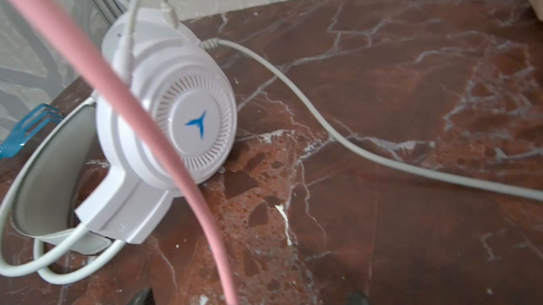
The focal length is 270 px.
(1) Which side should I shove the white headset located at (182, 90) from, right or left, so it slides out of the frame across the more distant side edge?
Solution: left
(2) To push the blue garden fork located at (45, 115) closer to the white headset located at (182, 90), which way in the camera image should the gripper shove it, right or left?
Solution: right
(3) If the blue garden fork located at (45, 115) were pushed sideways toward the image's nearest edge, would it go right or left?
Solution: left
